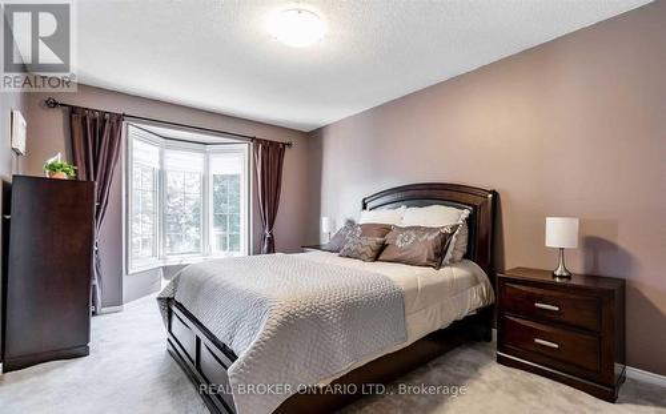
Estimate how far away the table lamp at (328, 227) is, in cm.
462.9
